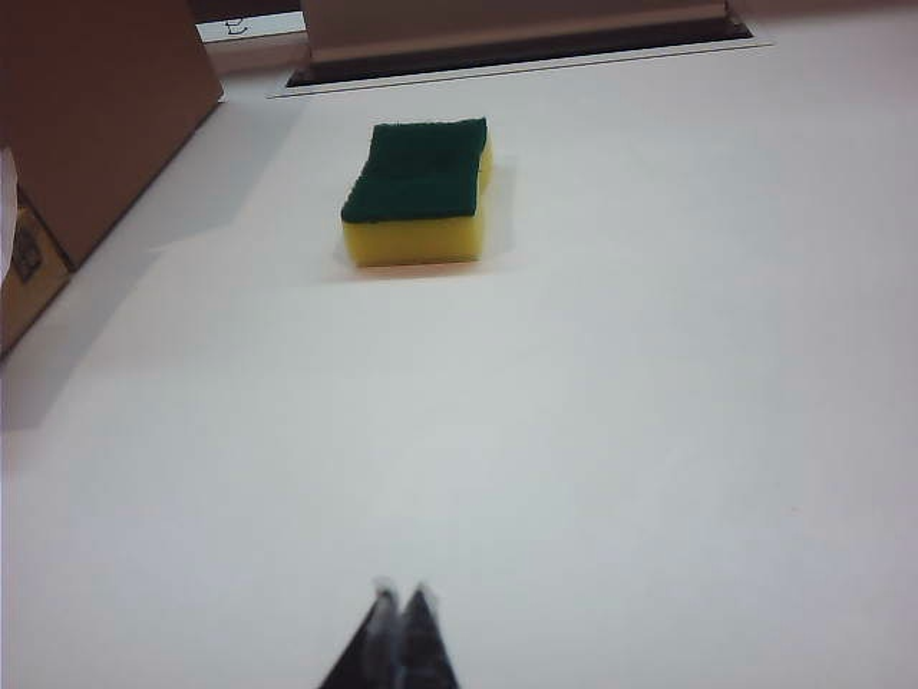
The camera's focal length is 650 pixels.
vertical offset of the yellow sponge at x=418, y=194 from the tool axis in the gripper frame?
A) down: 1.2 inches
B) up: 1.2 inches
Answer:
A)
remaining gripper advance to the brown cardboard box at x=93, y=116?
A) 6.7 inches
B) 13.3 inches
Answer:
B)
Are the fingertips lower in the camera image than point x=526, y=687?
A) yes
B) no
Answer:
B)
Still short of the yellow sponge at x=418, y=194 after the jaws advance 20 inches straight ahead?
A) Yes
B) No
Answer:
B)
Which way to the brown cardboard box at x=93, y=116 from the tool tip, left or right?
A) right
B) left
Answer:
B)
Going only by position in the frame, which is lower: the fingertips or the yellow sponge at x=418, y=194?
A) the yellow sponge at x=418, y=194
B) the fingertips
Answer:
B)
